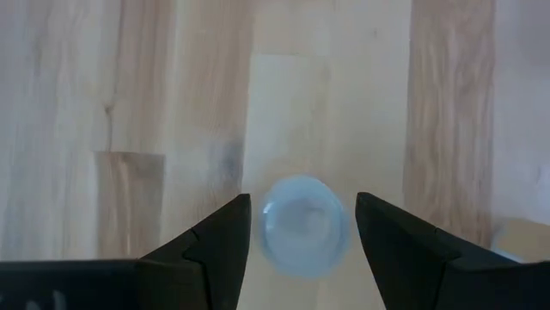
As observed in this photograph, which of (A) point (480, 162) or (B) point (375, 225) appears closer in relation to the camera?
(B) point (375, 225)

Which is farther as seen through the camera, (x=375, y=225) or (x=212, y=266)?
(x=375, y=225)

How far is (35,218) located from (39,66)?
0.086 metres

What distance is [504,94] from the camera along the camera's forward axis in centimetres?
15.0

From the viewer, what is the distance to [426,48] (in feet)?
0.499

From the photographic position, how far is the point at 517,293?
0.137ft

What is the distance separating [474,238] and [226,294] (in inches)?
5.47

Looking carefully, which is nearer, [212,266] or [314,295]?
[212,266]

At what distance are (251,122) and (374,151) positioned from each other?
0.225 ft

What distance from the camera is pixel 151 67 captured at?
6.13 inches

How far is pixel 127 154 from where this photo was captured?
15.4cm

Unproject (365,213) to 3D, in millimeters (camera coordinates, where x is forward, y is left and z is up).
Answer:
(95, -30, -19)

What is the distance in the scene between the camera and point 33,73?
158mm

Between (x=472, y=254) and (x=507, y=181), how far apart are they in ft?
0.393

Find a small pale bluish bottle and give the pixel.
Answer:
(301,227)

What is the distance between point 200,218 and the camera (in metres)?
0.151

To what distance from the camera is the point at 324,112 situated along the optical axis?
152mm

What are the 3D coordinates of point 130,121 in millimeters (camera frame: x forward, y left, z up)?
(155, 82, 20)
